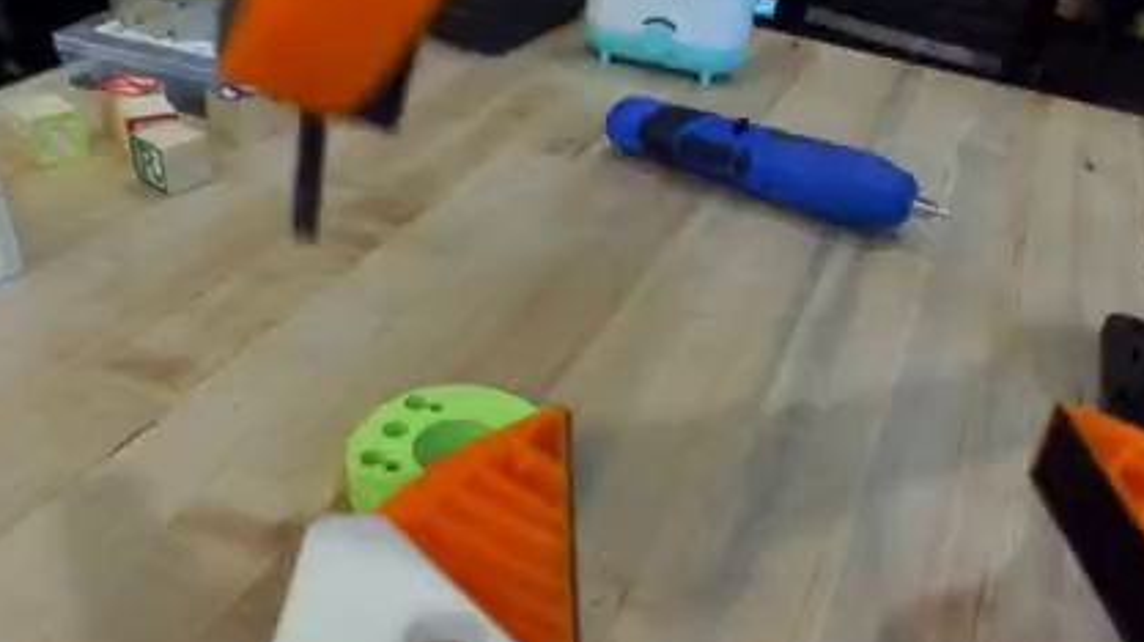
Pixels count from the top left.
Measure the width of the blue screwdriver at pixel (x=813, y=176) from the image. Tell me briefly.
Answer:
Edge to edge, the blue screwdriver at pixel (x=813, y=176) spans 43 millimetres.
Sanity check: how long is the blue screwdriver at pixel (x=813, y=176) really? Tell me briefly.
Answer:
The estimated length of the blue screwdriver at pixel (x=813, y=176) is 220 millimetres.
